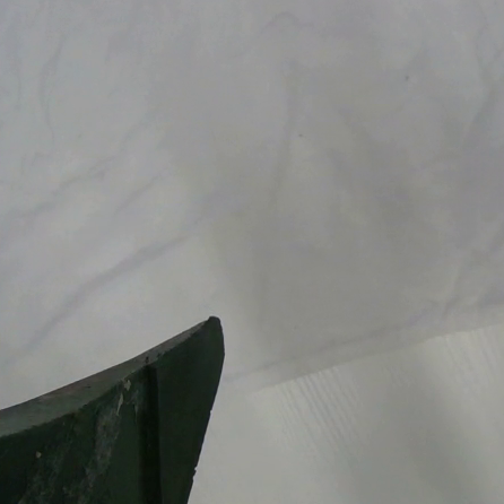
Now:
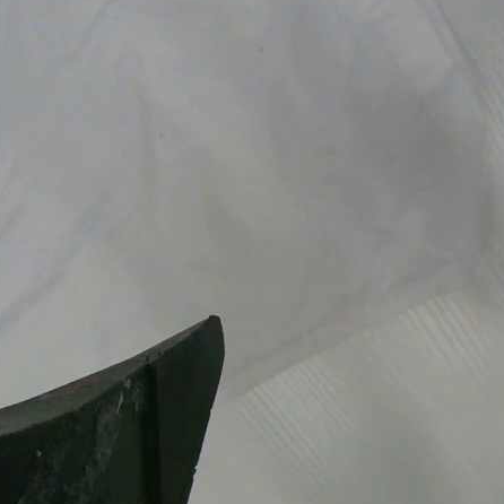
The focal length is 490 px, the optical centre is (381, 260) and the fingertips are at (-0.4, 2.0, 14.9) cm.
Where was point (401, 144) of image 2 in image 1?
out of view
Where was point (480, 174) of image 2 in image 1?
out of view
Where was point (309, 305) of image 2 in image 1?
[400, 305]
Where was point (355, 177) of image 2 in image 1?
[466, 204]
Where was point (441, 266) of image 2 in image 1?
out of view
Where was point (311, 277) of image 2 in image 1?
[407, 281]
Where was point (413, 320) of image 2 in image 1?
[492, 334]
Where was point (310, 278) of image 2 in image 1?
[406, 282]
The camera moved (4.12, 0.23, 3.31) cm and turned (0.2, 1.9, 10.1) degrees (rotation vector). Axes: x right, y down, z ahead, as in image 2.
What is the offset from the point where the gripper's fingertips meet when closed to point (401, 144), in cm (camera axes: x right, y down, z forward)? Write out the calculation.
Match in image 1: out of view, so can't triangulate
Depth: about 21.4 cm
Right of the camera = (x - centre x) * depth / focal length = (401 - 381) * 21.4 / 490 = 0.9 cm
Down from the camera = (y - centre y) * depth / focal length = (144 - 260) * 21.4 / 490 = -5.1 cm
From the fingertips = (right, down, depth) - fingertips = (0.9, -5.1, 21.4) - (-0.4, 2.0, 14.9) = (1.3, -7.1, 6.5) cm
Would closing now pinch that exact spot? no
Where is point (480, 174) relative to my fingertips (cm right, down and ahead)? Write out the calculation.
Match in image 1: out of view, so can't triangulate
Depth: about 21.2 cm
Right of the camera = (x - centre x) * depth / focal length = (480 - 381) * 21.2 / 490 = 4.3 cm
Down from the camera = (y - centre y) * depth / focal length = (174 - 260) * 21.2 / 490 = -3.7 cm
From the fingertips = (right, down, depth) - fingertips = (4.3, -3.7, 21.2) - (-0.4, 2.0, 14.9) = (4.7, -5.7, 6.3) cm
Would closing now pinch that exact spot? no
